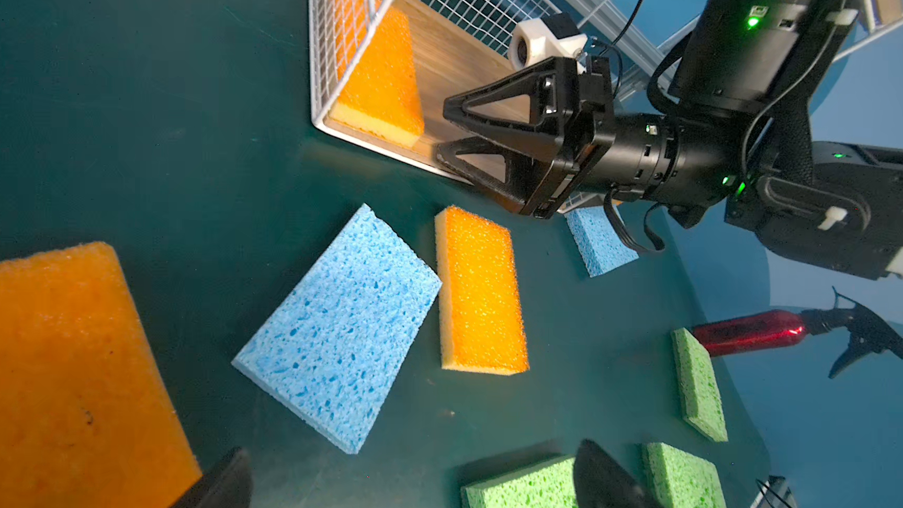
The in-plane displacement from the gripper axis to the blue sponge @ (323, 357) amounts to 0.044 metres to the left and 0.036 metres down.
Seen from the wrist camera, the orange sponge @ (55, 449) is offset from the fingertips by 0.118 metres to the left.
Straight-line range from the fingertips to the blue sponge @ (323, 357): 0.099 metres.
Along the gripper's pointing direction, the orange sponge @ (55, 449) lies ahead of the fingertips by 0.018 metres.
